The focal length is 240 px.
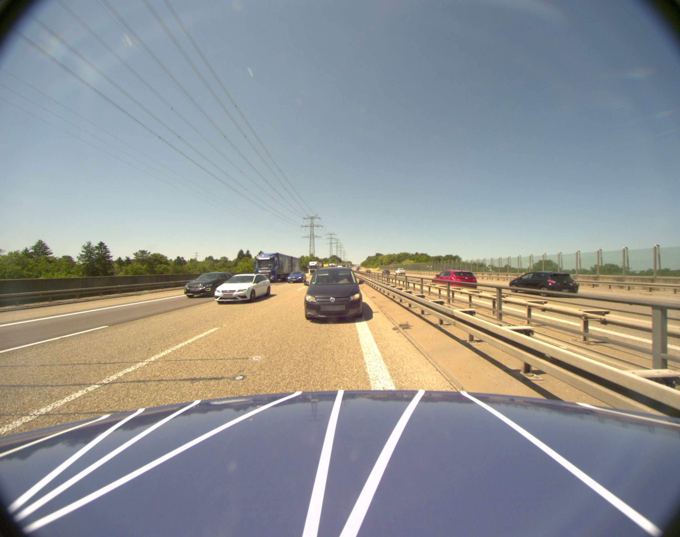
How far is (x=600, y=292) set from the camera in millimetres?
10843

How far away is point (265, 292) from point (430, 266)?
59.8m

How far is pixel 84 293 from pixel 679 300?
3595 cm

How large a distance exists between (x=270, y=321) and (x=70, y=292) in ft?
47.3

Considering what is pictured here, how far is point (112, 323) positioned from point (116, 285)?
1295cm

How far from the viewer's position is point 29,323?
28.3ft

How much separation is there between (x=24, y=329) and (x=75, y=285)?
9803 millimetres

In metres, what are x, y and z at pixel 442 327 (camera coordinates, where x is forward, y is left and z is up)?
(4.56, -1.93, -1.08)

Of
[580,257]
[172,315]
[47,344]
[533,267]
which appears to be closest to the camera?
[47,344]

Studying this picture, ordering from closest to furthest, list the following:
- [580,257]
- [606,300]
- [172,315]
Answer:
1. [172,315]
2. [606,300]
3. [580,257]

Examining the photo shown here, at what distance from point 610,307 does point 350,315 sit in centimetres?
1287

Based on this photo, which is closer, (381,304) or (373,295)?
(381,304)

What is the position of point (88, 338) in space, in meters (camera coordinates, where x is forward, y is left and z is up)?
(6.37, 6.74, -1.80)

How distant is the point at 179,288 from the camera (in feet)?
74.9

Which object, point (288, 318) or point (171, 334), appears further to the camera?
point (288, 318)

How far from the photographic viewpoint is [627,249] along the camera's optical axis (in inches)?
796

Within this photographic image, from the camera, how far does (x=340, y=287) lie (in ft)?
25.4

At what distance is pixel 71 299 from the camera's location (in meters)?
14.7

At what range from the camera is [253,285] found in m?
12.4

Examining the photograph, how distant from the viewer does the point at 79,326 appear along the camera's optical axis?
7.98 m

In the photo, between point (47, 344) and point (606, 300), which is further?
point (606, 300)

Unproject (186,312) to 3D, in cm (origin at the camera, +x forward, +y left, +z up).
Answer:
(1011, 654, -174)

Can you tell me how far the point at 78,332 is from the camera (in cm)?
711
